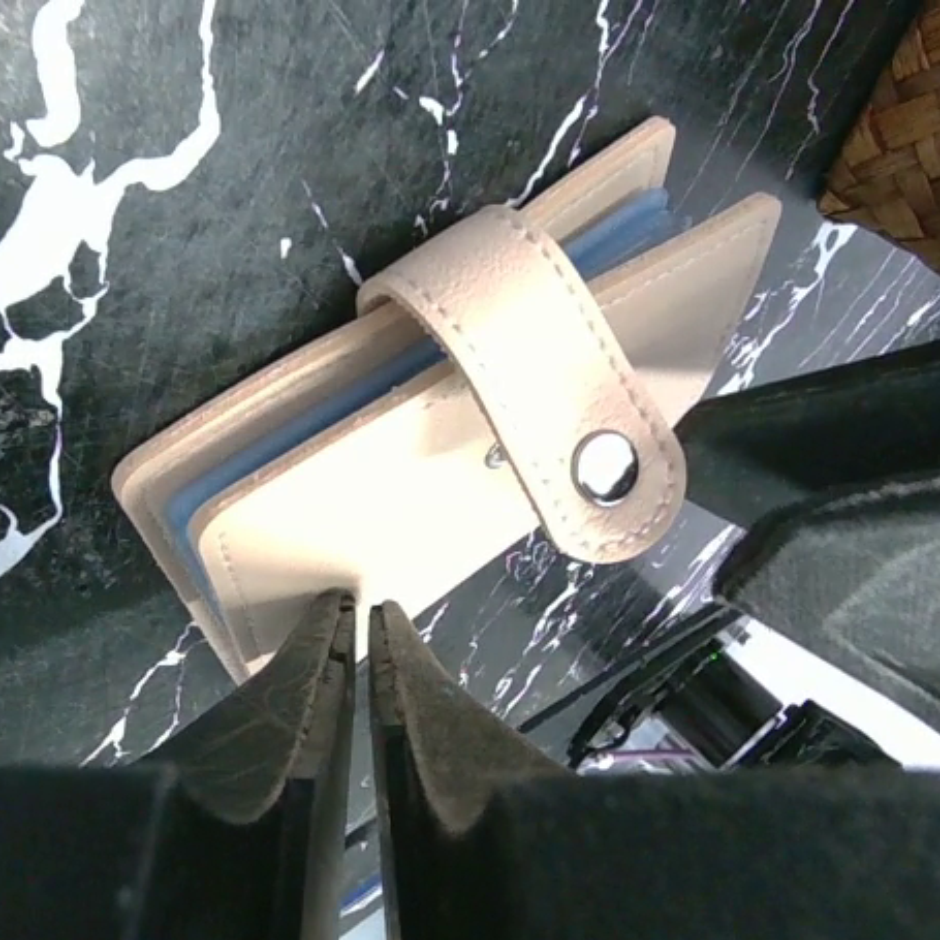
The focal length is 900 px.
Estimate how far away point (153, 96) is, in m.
0.09
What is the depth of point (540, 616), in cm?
29.8
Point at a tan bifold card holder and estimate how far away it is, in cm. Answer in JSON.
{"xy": [377, 463], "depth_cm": 12.7}
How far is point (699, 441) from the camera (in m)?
0.13
